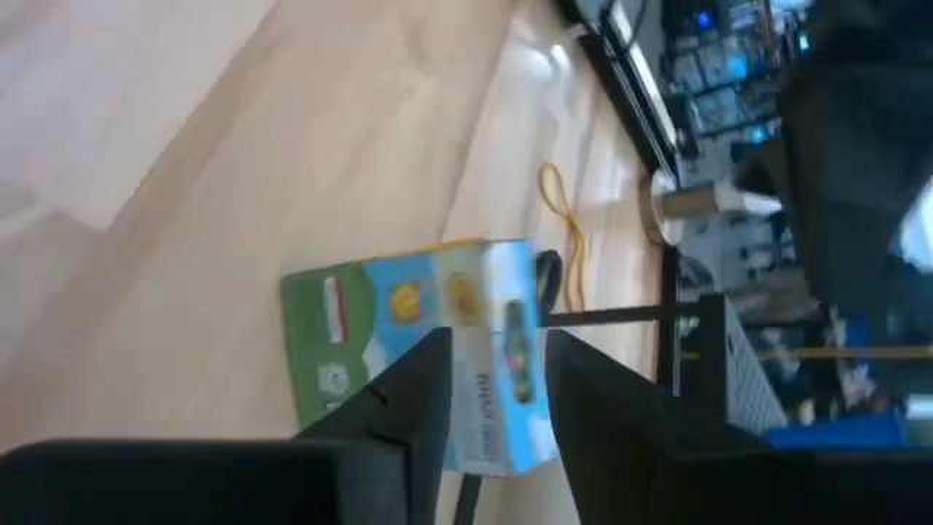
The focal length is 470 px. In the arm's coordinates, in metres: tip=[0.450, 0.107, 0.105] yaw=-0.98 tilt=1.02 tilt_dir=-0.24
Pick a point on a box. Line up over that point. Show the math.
Box: pixel (368, 305)
Going straight down, the gripper lands at: (258, 360)
Gap right in the picture ≈ 0.010 m
Gap up in the picture ≈ 0.017 m
Picture right, in the arm's axes = (cos(yaw), sin(yaw)) = (cos(-0.98), sin(-0.98)) = (0.557, -0.830)
Picture up, in the arm's axes = (-sin(yaw), cos(yaw)) = (0.830, 0.557)
Move = gap right × picture right + gap up × picture up = 0.010 × (0.557, -0.830) + 0.017 × (0.830, 0.557) = (0.020, 0.001) m
Target = tip + move = (0.450, 0.107) + (0.020, 0.001) = (0.470, 0.108) m
Length of the move = √(0.020² + 0.001²) = 0.02002 m
Lined up before moving (within 0.02 m)? 0.02002 ≥ 0.02, so no
